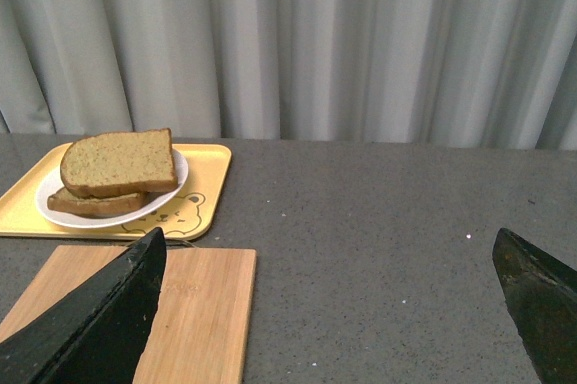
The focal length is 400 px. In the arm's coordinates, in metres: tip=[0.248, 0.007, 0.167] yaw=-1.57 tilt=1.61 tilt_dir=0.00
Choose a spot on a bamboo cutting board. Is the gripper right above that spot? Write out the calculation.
Bamboo cutting board: pixel (200, 326)
Spot straight below the gripper: below the picture
Offset right in the picture ≈ -0.099 m
Offset up in the picture ≈ 0.173 m
Picture right, in the arm's axes = (cos(yaw), sin(yaw)) = (cos(-1.57), sin(-1.57)) = (0.001, -1.000)
Picture up, in the arm's axes = (-sin(yaw), cos(yaw)) = (1.000, 0.001)
Move = offset right · picture right + offset up · picture up = -0.099 · (0.001, -1.000) + 0.173 · (1.000, 0.001) = (0.173, 0.099) m
Target = tip + move = (0.248, 0.007) + (0.173, 0.099) = (0.421, 0.106) m
Distance to move = √(0.173² + 0.099²) = 0.199 m
Lined up (within 0.02 m)? 0.199 ≥ 0.02, so no
